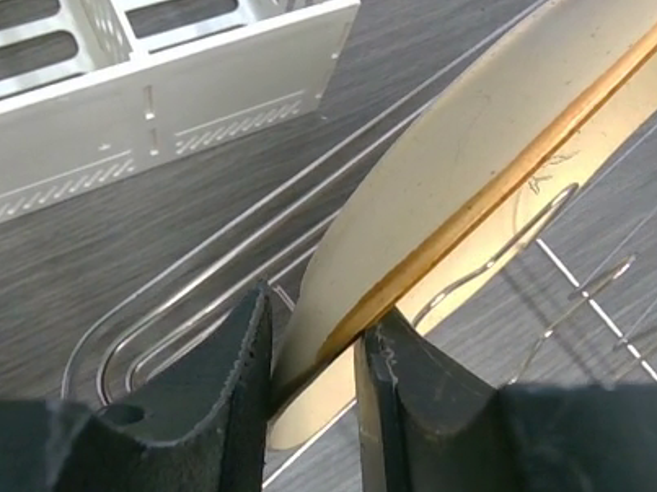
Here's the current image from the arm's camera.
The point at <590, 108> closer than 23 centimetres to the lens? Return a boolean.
True
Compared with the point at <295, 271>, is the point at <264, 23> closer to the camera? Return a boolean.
True
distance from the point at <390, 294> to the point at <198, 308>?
17.7 centimetres
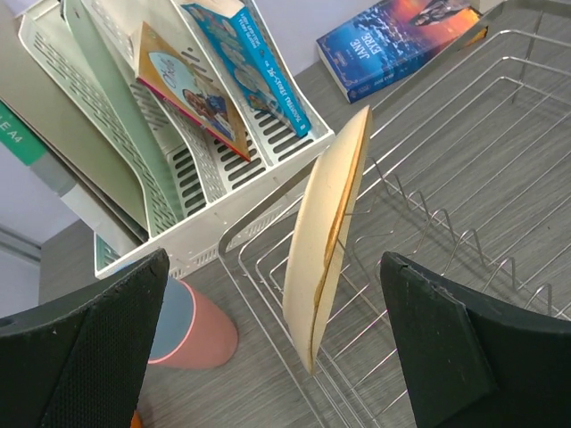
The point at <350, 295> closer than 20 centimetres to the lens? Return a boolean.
False
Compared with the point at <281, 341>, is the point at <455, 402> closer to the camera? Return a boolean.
True
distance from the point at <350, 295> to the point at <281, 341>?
8.8 centimetres
